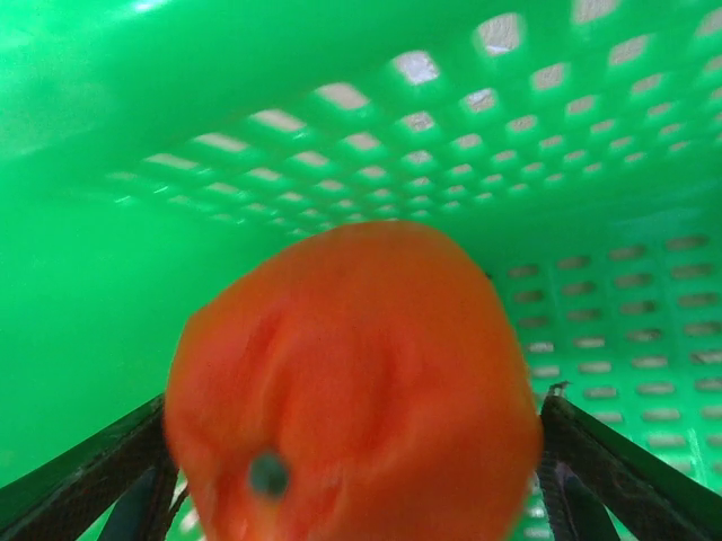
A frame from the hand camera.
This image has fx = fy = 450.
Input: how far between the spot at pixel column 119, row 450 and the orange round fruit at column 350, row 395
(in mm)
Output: roughly 39 millimeters
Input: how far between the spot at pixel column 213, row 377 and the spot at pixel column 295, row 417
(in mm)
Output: roughly 16 millimeters
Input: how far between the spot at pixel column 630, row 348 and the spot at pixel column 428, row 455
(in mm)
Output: roughly 65 millimeters
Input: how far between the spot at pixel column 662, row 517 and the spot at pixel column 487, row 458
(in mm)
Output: roughly 23 millimeters
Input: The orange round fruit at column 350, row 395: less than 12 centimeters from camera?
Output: Yes
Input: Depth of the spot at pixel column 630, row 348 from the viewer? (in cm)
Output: The depth is 10 centimeters.
